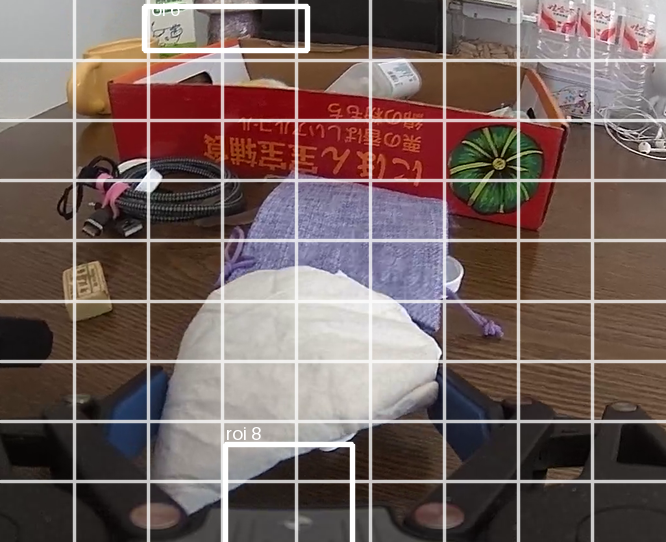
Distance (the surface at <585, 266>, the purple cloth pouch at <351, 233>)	14.8 centimetres
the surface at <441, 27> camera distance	57.1 centimetres
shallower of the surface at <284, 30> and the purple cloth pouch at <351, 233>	the purple cloth pouch at <351, 233>
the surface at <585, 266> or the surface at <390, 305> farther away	the surface at <585, 266>
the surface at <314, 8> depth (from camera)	60.2 centimetres
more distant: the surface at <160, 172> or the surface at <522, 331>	the surface at <160, 172>
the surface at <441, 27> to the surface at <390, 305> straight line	55.7 centimetres
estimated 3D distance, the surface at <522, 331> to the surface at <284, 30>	58.1 centimetres
